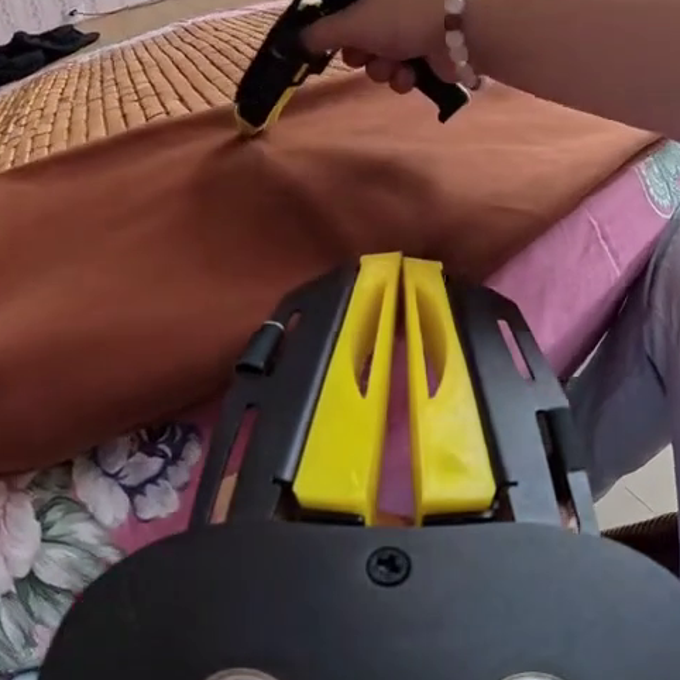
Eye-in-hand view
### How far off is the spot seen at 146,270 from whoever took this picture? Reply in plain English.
Its depth is about 23.6 cm.

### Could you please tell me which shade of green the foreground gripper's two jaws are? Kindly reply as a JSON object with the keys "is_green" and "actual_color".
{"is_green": false, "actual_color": "yellow"}

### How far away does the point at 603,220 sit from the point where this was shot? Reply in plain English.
I'd estimate 29.4 cm.

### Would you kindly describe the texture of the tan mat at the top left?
It is made up of many small rectangular pieces arranged in rows.

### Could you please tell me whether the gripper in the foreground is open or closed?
The gripper is nearly closed, with its jaw tips almost touching.

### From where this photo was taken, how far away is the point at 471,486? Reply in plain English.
Its depth is about 6.7 cm.

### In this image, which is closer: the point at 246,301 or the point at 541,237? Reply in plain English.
That's the point at 246,301.

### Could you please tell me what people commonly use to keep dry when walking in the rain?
An umbrella or raincoat

